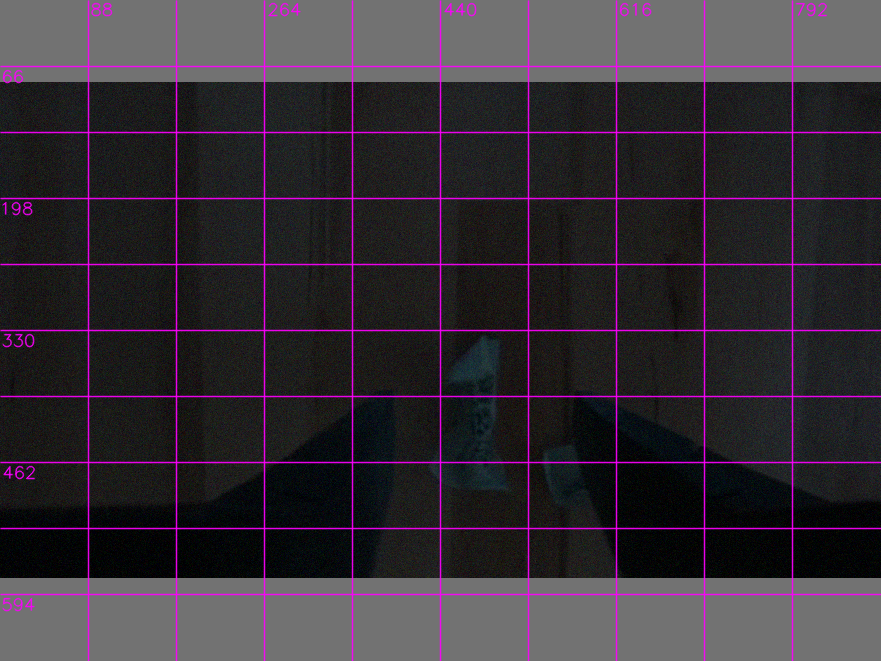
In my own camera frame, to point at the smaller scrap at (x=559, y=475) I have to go down.
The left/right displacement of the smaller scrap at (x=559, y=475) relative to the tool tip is 2.9 centimetres right.
